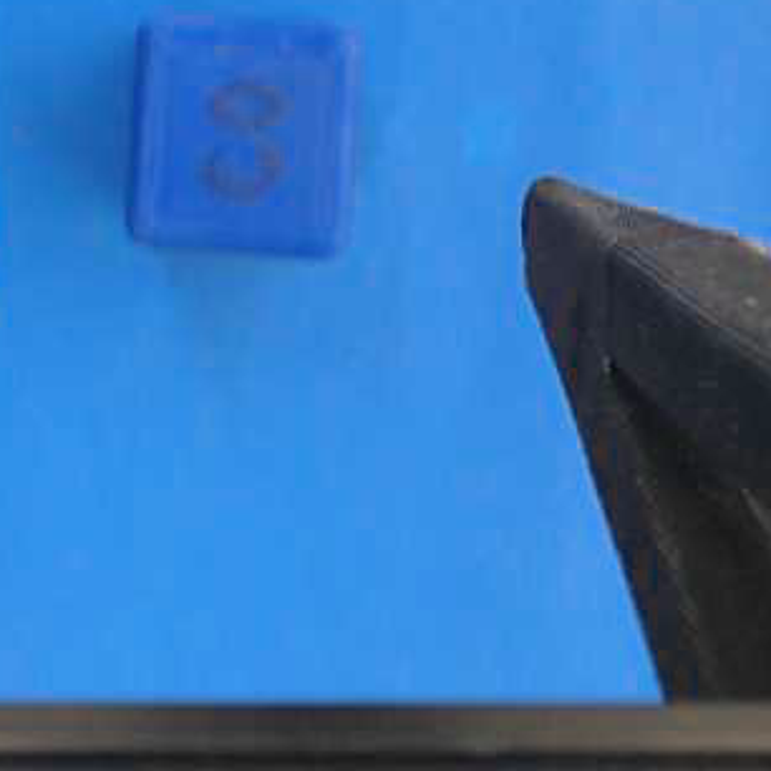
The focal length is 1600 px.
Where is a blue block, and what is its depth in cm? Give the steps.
Pixel: (243, 134)
Opposite edges: (238, 250), (247, 19)
Size in the image = sqrt((247 - 238)^2 + (250 - 19)^2) = 231 px
Real size ≈ 4.0 cm
Depth = focal length * real size / size in the image = 1600 * 4.0 / 231 = 27.7 cm
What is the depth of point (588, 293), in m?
0.14
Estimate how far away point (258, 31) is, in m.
0.27
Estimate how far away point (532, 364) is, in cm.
31.6
